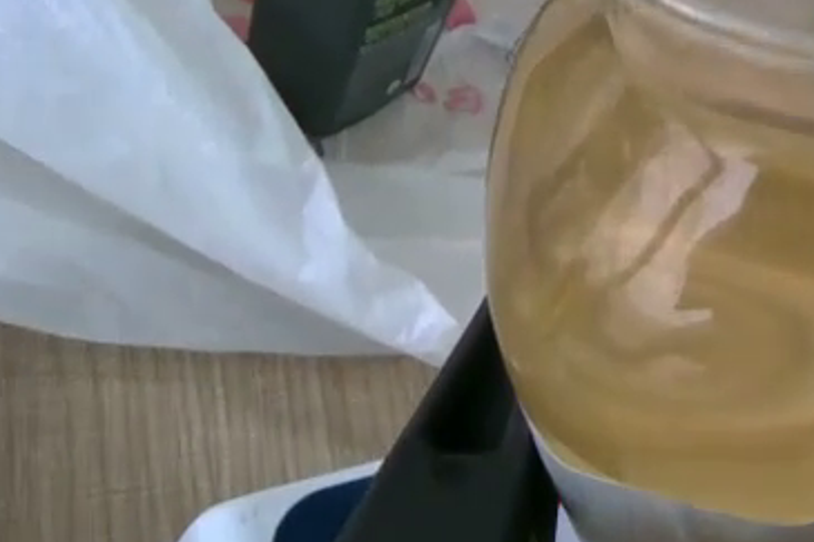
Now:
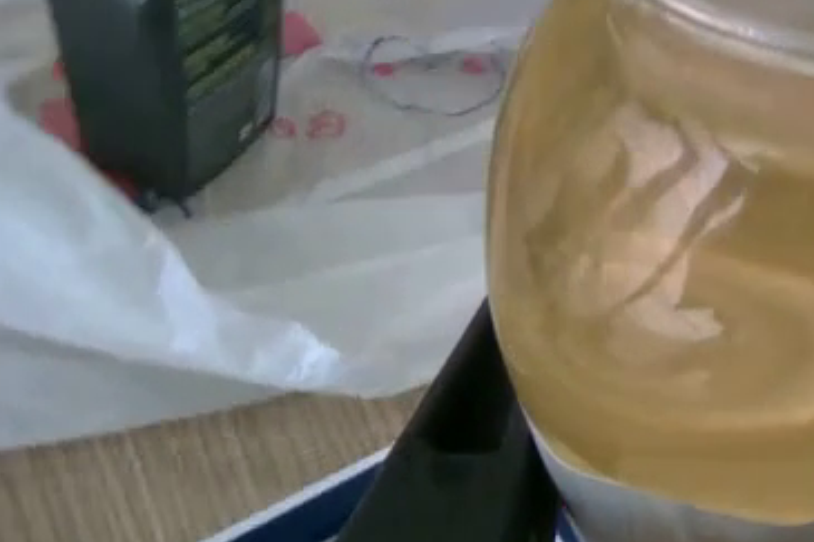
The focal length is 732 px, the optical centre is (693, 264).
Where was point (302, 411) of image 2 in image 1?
[386, 372]
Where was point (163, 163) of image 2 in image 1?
[322, 97]
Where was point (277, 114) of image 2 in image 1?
[422, 79]
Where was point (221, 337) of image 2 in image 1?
[349, 277]
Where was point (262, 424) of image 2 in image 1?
[346, 378]
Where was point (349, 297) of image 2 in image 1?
[459, 271]
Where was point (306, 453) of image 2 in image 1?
[383, 422]
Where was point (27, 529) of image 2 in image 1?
[103, 429]
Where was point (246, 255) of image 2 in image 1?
[367, 206]
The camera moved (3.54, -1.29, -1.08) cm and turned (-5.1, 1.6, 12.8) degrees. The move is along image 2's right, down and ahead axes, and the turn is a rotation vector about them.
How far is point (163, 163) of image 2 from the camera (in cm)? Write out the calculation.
Match in image 1: (322, 97)
Lens distortion: small
Corrected for the turn = (322, 97) rotated by (5.1, -1.6, -12.8) degrees = (252, 117)
Shift in x = 252 - 163 = 89 px
Pixels from centre = 252 - 693 = -441 px
Depth = (focal length * move right - pixels from centre * move ahead) / shift = (732 * 3.54 - (-441) * (-1.08)) / 89 = (2591.28 - 476.28) / 89 = 2115 / 89 = 23.8 cm
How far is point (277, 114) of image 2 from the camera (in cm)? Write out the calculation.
Match in image 1: (422, 79)
Lens distortion: small
Corrected for the turn = (422, 79) rotated by (5.1, -1.6, -12.8) degrees = (349, 76)
Shift in x = 349 - 277 = 72 px
Pixels from centre = 349 - 693 = -344 px
Depth = (focal length * move right - pixels from centre * move ahead) / shift = (732 * 3.54 - (-344) * (-1.08)) / 72 = (2591.28 - 371.52) / 72 = 2219.76 / 72 = 30.8 cm
